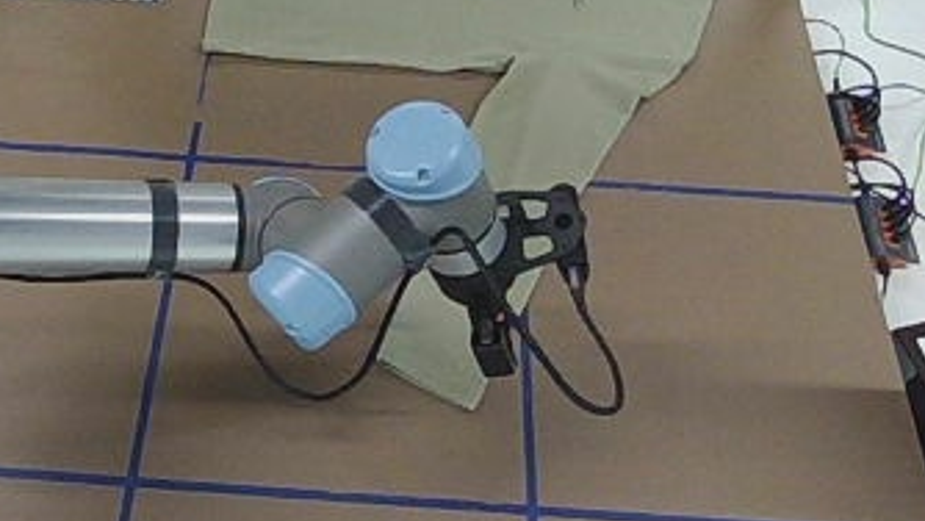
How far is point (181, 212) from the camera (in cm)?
80.8
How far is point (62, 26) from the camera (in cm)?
138.5
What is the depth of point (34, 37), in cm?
136.9
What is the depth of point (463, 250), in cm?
77.4
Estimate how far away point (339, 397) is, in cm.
106.8
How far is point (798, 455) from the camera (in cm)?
103.8
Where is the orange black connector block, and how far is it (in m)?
(859, 126), 1.376 m
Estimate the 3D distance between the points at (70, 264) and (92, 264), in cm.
1.7
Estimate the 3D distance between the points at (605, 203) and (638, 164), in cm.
7.5
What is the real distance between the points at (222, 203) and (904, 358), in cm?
81.0
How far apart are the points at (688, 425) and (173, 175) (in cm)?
64.4
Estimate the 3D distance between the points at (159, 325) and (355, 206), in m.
0.47
